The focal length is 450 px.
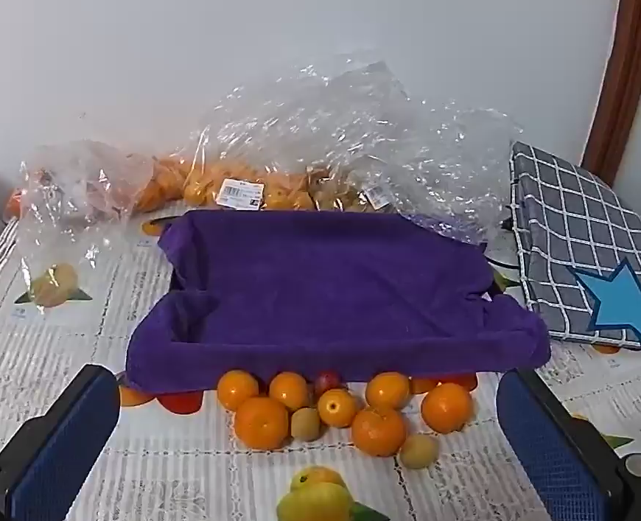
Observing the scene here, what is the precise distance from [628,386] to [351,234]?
1.208 feet

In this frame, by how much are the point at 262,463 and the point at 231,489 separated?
0.032 m

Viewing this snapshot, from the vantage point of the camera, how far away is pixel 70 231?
45.5 centimetres

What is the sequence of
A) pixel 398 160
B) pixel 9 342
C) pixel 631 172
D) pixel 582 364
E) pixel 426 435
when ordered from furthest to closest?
1. pixel 631 172
2. pixel 398 160
3. pixel 582 364
4. pixel 9 342
5. pixel 426 435

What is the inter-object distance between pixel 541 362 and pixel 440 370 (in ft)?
0.376

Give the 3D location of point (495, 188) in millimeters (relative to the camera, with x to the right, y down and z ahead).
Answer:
(223, -90, 542)

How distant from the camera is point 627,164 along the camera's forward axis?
0.688 m

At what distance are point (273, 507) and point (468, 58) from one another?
0.646 meters

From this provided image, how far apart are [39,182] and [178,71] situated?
247 millimetres

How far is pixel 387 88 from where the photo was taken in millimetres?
605

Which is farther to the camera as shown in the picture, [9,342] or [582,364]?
[582,364]

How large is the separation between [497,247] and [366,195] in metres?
0.190

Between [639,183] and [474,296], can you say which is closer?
[474,296]

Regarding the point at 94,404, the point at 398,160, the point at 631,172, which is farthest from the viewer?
the point at 631,172

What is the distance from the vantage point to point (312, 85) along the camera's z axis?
23.15 inches

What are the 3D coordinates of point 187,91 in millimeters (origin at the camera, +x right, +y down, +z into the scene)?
(-188, -237, 591)

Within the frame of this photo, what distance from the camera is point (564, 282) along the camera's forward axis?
1.621ft

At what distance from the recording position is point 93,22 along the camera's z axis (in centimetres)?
50.4

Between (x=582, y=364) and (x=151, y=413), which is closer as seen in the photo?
(x=151, y=413)

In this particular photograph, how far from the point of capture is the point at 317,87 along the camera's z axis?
59.0cm

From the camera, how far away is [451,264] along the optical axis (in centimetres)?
51.4

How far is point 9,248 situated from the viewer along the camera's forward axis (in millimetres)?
468

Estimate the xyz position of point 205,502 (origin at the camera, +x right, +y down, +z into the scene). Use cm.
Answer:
(-8.0, 17.2, 28.0)
